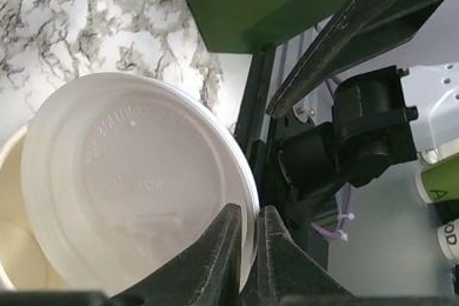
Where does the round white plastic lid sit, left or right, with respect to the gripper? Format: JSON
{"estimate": "left"}
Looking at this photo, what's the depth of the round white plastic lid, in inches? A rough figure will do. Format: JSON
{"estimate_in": 6}
